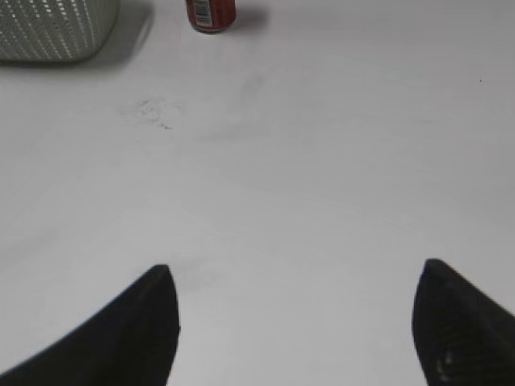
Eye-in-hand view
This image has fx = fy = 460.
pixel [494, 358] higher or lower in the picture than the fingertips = Lower.
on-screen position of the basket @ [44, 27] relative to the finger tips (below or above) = Above.
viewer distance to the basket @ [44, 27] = 43.8 centimeters.
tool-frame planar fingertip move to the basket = Left 23.2 centimeters; up 4.2 centimeters.
